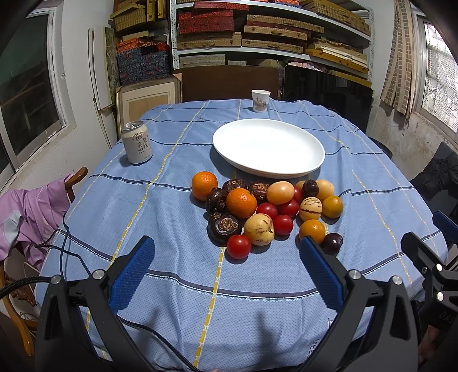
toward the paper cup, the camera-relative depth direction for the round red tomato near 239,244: farther
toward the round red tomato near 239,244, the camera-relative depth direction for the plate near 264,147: closer
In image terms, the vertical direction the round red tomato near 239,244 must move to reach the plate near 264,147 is up.
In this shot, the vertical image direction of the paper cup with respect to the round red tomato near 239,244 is up.
